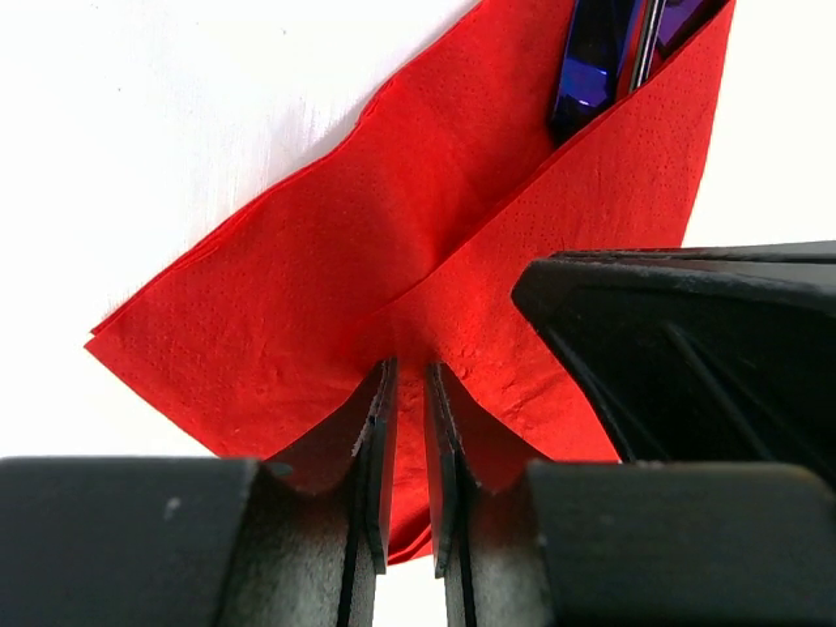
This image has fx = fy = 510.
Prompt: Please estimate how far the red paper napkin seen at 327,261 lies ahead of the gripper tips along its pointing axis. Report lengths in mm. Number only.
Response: 15

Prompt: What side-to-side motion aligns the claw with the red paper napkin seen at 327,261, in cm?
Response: 2.0 left

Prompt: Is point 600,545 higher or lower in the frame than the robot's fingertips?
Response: Lower

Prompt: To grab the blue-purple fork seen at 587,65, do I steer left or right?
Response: right

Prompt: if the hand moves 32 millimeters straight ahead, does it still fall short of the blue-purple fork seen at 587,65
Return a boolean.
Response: True

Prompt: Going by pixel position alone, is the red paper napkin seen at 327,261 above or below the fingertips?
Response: Above

